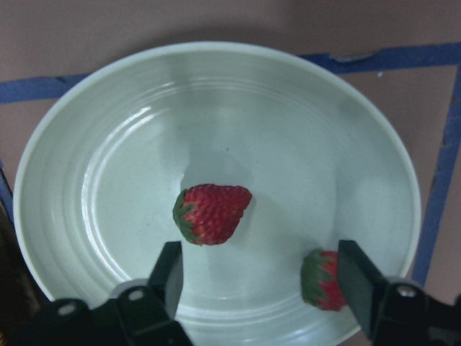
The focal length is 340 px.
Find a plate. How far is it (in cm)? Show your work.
Pixel: (173, 118)
Edge pixels: (33, 133), (414, 253)
Apparent span = √((414 - 33)² + (253 - 133)²) = 399 px
True span ≈ 17.7 cm
Depth = focal length × true span / apparent span = 340 × 17.7 / 399 = 15.1 cm
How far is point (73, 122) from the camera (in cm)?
13.9
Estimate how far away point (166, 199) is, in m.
0.172
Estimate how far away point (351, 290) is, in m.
0.137
